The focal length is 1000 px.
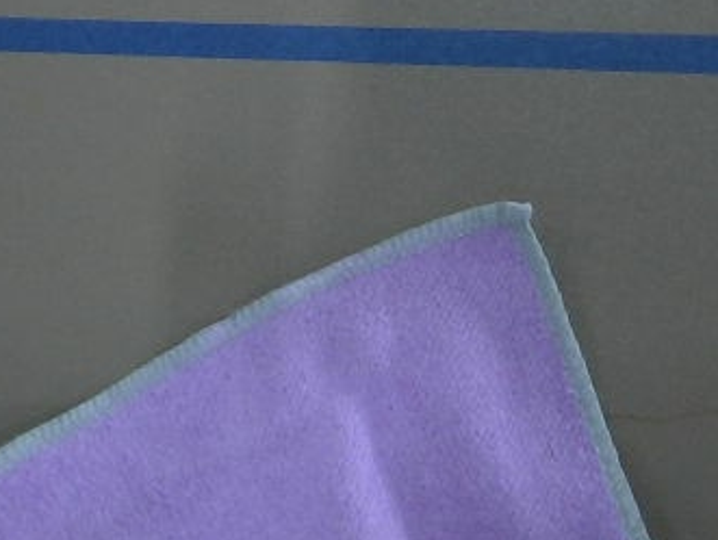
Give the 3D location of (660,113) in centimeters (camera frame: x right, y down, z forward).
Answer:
(7.8, -4.0, 25.6)

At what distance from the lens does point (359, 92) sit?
27.1 centimetres

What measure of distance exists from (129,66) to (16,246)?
61 millimetres

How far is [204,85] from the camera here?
11.00 inches

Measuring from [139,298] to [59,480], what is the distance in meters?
0.053

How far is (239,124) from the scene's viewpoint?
27.7 cm

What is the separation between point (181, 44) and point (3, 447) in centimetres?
12.1

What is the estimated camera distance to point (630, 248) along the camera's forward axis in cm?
25.7

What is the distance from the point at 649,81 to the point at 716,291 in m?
0.056

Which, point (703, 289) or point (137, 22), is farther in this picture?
point (137, 22)

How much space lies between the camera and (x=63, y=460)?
0.277m

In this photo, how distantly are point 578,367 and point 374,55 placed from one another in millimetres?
99

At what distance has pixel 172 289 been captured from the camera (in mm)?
279

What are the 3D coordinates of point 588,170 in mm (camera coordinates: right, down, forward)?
(60, -26, 259)

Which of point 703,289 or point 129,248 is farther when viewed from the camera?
point 129,248

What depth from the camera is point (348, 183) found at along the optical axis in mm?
271

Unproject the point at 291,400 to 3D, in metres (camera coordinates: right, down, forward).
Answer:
(-0.018, 0.034, 0.268)

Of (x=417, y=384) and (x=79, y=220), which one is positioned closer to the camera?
(x=417, y=384)

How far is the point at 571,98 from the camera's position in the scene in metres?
0.261

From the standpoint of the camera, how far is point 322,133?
273 millimetres

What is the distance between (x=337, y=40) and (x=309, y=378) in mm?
92
